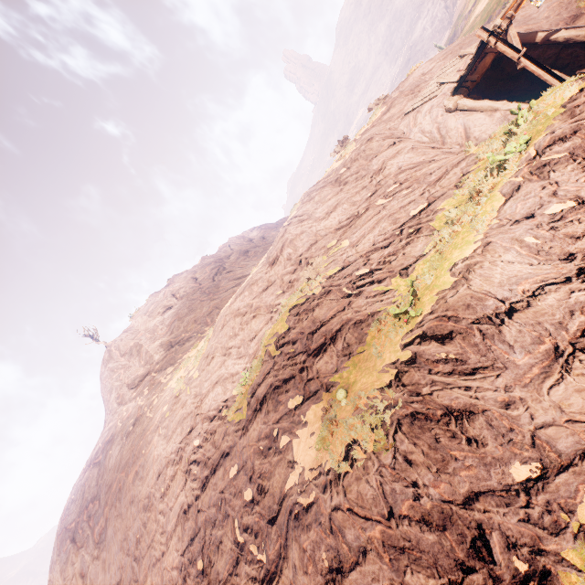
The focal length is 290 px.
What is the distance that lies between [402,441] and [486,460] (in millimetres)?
1090

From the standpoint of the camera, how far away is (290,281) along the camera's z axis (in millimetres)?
12695

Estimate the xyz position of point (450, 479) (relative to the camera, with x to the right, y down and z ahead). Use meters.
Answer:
(2.17, 2.57, 4.03)

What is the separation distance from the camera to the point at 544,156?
546 centimetres

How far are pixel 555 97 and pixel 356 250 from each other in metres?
5.73

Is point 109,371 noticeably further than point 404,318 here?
Yes

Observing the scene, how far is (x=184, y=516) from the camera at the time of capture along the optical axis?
32.8 feet

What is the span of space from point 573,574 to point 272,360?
7.32m

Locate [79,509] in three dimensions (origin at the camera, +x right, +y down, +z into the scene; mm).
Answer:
(-14895, 15215, 20500)

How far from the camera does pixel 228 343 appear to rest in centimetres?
1354

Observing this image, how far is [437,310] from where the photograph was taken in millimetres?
5332

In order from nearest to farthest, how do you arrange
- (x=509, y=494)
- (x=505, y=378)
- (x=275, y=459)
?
(x=509, y=494), (x=505, y=378), (x=275, y=459)

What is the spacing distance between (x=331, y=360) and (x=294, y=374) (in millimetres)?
1257

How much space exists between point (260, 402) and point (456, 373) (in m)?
5.83

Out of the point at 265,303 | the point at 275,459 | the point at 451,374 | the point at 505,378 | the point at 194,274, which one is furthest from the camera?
the point at 194,274

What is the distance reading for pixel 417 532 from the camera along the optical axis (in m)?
3.97

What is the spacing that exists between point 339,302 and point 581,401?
5.59m

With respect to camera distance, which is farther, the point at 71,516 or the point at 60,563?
the point at 71,516

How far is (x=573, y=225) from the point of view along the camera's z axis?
474 centimetres

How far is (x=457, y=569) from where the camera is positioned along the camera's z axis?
364cm

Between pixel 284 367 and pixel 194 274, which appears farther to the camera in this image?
pixel 194 274

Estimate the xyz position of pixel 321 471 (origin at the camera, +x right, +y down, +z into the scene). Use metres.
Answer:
(0.53, 3.26, 5.34)

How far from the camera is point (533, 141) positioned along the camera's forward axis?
236 inches
